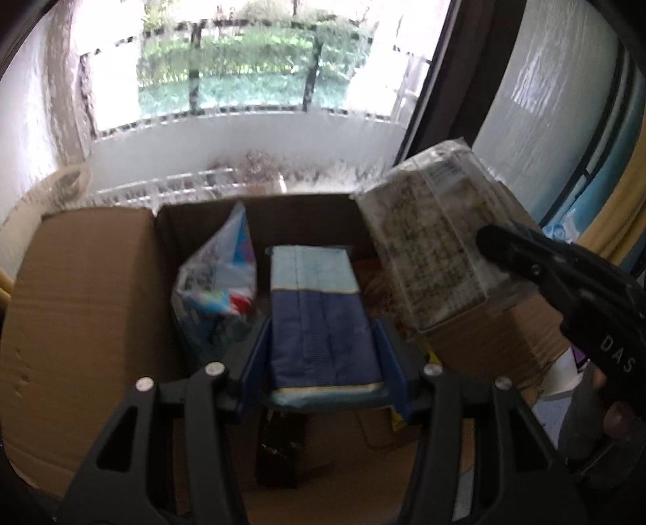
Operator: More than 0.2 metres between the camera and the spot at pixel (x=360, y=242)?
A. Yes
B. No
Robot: A
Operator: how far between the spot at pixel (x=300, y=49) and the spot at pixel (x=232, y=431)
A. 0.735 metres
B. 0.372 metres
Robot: B
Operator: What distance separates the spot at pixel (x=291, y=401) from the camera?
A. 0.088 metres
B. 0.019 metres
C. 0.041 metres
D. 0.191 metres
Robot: A
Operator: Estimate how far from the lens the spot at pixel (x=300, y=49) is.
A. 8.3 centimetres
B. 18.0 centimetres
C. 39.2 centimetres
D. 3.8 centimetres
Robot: B
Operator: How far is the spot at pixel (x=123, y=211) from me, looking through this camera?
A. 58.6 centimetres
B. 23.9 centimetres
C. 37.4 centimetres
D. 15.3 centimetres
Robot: D
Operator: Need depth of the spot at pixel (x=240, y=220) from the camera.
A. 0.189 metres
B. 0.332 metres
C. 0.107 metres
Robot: A
